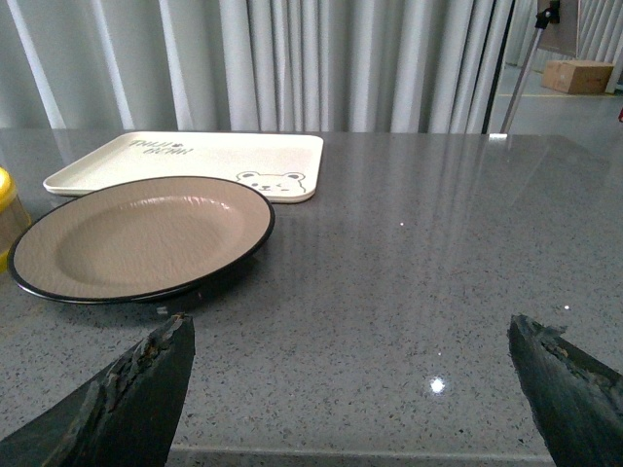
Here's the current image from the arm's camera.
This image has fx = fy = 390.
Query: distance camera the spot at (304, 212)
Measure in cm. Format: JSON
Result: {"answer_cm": 48.7}
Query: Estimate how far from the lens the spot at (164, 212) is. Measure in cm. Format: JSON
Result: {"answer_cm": 42.4}
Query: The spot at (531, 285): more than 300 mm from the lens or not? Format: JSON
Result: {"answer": true}
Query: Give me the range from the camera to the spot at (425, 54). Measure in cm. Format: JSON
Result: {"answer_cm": 73.7}
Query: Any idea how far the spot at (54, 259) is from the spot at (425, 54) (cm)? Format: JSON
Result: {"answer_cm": 70.4}
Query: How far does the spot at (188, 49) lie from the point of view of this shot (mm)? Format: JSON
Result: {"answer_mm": 730}
